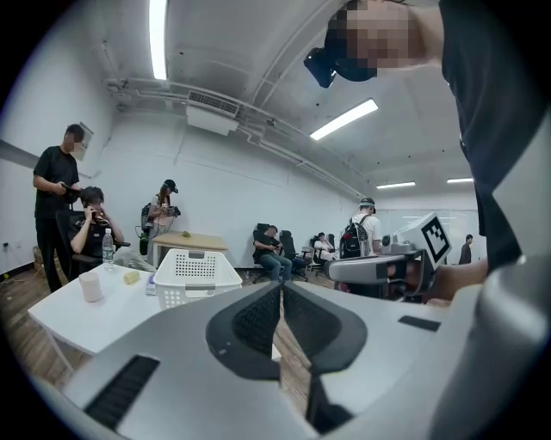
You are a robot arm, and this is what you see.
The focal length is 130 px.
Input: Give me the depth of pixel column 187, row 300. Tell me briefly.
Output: 1ft or so.
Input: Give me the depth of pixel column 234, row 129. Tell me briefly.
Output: 7ft or so.
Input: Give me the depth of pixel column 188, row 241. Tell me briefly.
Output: 5ft or so.
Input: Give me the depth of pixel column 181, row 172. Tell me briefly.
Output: 7ft or so.
